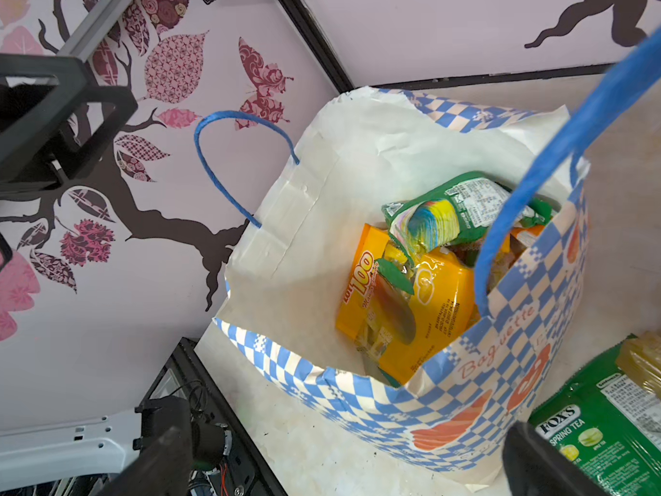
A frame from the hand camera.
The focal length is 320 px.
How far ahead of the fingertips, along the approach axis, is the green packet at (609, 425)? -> The green packet at (609, 425) is 12.9 centimetres ahead.
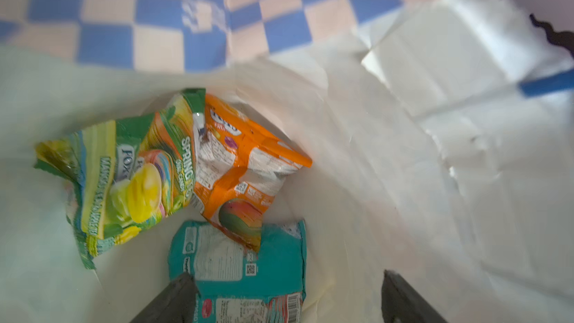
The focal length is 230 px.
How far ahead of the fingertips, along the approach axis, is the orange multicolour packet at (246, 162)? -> The orange multicolour packet at (246, 162) is 16.3 centimetres ahead.
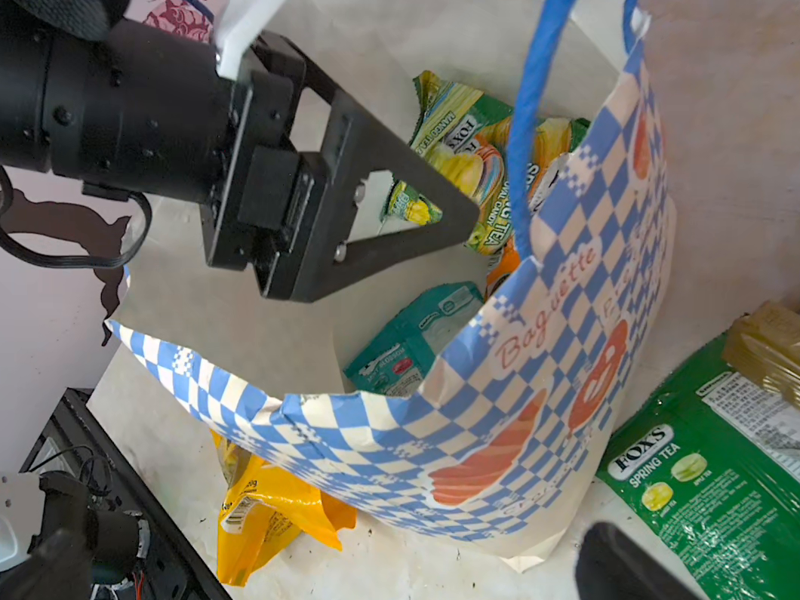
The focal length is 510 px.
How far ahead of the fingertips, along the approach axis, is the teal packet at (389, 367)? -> The teal packet at (389, 367) is 29.5 centimetres ahead.
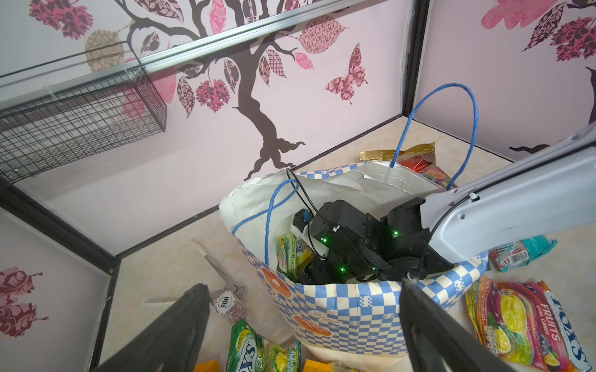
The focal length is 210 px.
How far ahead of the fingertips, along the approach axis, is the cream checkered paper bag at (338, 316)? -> The cream checkered paper bag at (338, 316) is 5.8 centimetres ahead.
